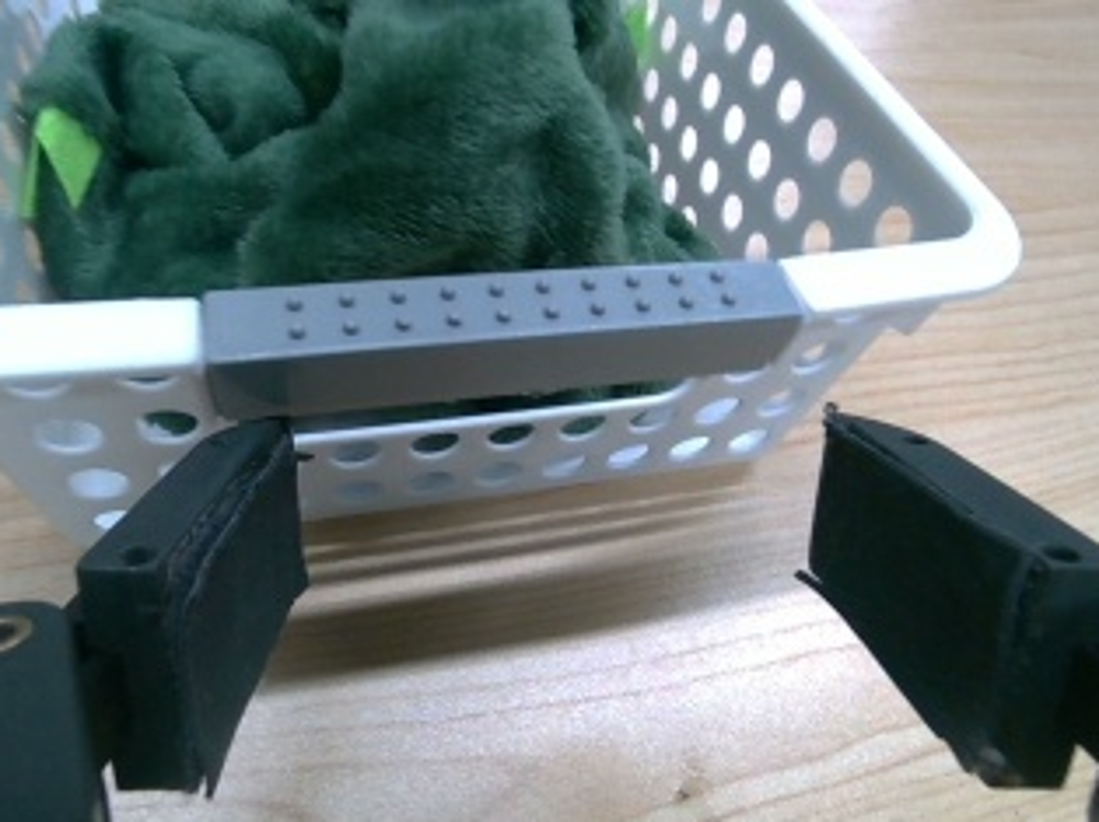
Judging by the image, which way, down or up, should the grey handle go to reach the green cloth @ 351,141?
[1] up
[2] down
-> [1] up
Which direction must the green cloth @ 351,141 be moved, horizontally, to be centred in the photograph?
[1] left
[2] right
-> [2] right
